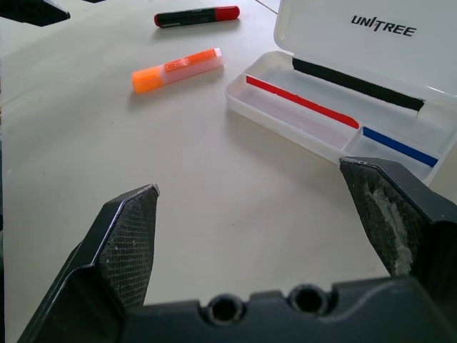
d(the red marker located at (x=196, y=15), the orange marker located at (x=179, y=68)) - 120 mm.
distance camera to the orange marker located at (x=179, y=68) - 325 mm.
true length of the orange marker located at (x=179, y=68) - 109 mm.
